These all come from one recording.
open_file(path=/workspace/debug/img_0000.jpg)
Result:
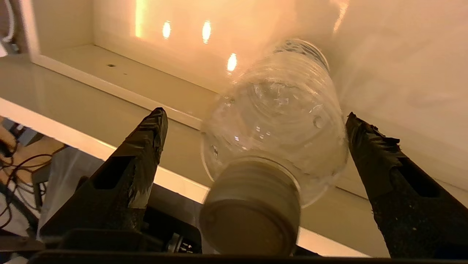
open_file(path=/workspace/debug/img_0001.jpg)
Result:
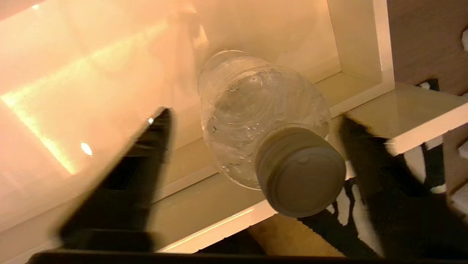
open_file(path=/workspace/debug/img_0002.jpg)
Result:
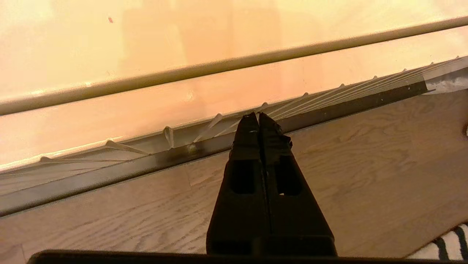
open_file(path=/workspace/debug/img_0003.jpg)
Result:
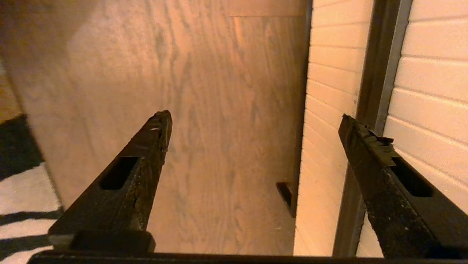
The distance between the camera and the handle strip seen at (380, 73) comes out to 177mm.
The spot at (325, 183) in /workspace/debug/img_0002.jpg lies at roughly 582mm from the camera.
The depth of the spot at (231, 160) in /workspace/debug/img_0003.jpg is 487mm.
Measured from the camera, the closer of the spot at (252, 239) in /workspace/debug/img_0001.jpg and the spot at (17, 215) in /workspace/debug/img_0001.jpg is the spot at (17, 215) in /workspace/debug/img_0001.jpg.
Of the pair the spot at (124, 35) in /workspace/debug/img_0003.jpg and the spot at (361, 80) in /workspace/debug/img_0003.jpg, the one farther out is the spot at (124, 35) in /workspace/debug/img_0003.jpg.
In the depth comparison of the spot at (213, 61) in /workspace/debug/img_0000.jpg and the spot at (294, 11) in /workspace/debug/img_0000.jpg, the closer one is the spot at (294, 11) in /workspace/debug/img_0000.jpg.
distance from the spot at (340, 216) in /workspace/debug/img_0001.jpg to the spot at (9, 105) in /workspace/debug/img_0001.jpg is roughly 859mm
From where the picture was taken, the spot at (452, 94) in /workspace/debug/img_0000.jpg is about 207mm away.
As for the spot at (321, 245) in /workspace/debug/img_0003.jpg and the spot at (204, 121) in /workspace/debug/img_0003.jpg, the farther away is the spot at (204, 121) in /workspace/debug/img_0003.jpg.
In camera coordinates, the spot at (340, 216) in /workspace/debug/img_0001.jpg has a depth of 784mm.
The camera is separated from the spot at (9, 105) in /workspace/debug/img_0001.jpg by 225mm.
